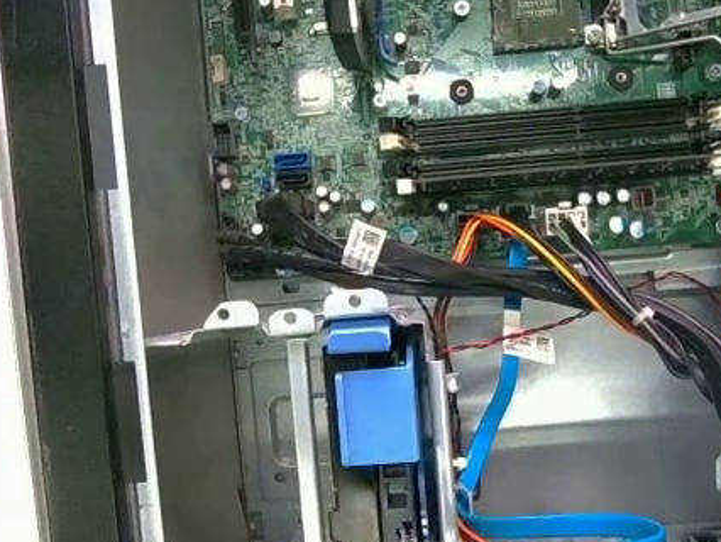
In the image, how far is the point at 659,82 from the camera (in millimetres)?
313

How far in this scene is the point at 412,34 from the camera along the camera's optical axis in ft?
1.066

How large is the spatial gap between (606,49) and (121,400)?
263mm

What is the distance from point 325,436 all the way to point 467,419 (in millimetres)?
161

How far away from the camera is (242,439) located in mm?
340

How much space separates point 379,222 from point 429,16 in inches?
3.96

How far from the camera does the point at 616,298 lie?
10.10 inches

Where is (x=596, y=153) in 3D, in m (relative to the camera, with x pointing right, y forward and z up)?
(0.108, 0.305, 0.054)

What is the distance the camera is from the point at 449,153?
316mm

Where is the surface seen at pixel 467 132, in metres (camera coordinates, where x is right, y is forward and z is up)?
(0.050, 0.314, 0.064)

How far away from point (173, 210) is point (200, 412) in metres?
0.085

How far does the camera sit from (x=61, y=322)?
0.566 ft

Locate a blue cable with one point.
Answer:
[581, 525]

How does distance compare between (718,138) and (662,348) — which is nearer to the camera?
(662,348)

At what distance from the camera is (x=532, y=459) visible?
33.0 cm

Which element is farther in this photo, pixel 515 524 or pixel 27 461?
pixel 27 461

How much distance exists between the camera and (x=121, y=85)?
207 millimetres

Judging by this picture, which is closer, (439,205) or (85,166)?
(85,166)
